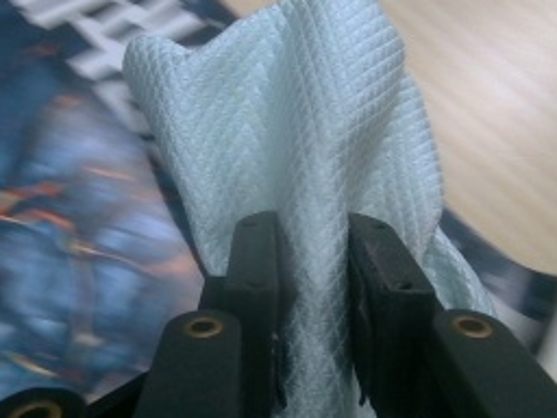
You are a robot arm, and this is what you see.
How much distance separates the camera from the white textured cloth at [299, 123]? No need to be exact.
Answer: About 92 mm
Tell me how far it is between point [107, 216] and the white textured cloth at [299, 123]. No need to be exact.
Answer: About 54 mm
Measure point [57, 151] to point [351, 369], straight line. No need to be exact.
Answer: About 89 mm
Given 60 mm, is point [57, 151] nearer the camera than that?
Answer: No
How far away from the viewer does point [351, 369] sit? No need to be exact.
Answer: About 85 mm
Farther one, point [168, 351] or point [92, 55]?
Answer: Point [92, 55]
